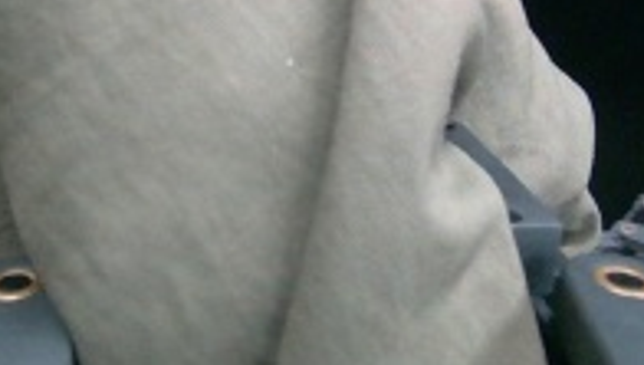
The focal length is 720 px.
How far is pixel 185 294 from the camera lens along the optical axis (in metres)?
0.065

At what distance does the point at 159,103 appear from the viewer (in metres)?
0.065

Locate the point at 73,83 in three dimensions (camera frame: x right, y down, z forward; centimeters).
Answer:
(-2.4, -0.9, 6.6)

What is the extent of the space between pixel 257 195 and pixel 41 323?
0.080 feet

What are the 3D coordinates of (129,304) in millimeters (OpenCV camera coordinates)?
(-18, 11, 65)

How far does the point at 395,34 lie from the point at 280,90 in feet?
0.039

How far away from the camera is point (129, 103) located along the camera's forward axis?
6.5 centimetres

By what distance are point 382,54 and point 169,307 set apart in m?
0.030

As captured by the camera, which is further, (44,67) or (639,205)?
(639,205)

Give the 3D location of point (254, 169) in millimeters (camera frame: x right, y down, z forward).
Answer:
(-6, -1, 66)

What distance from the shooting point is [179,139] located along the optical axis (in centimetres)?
6.5

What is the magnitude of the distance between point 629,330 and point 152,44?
0.051 m

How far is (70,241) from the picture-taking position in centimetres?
6.6

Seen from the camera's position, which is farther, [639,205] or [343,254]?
[639,205]

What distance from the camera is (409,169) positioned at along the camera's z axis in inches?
2.56

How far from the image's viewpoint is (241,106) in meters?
0.066

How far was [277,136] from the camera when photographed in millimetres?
67

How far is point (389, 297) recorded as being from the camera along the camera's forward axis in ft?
0.211
